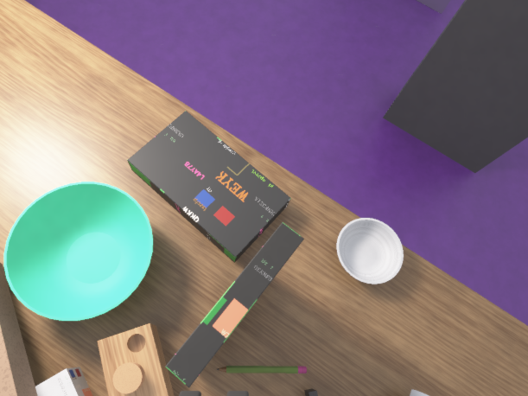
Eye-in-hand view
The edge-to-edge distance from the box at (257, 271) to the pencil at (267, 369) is 1.3 cm.
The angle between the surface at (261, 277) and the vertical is 90 deg.
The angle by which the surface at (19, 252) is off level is 65 deg.
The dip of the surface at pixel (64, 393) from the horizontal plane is 0 deg.
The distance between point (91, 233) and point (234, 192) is 20.8 cm.
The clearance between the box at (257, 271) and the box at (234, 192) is 3.0 cm.
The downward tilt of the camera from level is 66 deg.
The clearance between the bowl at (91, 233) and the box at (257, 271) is 9.6 cm.
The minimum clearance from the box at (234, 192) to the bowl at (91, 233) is 4.3 cm.
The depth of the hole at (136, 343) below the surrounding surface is 1.1 cm.
